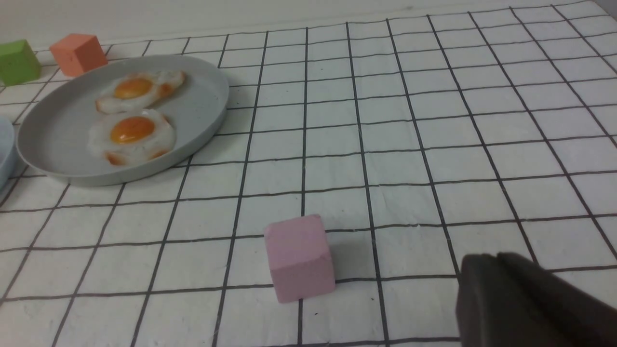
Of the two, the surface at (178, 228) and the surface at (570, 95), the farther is the surface at (570, 95).
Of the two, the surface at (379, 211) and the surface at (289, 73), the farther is the surface at (289, 73).
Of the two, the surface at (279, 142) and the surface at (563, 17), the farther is the surface at (563, 17).
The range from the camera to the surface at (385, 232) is 29.6 cm.
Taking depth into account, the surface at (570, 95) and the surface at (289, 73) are 26.7 cm apart.
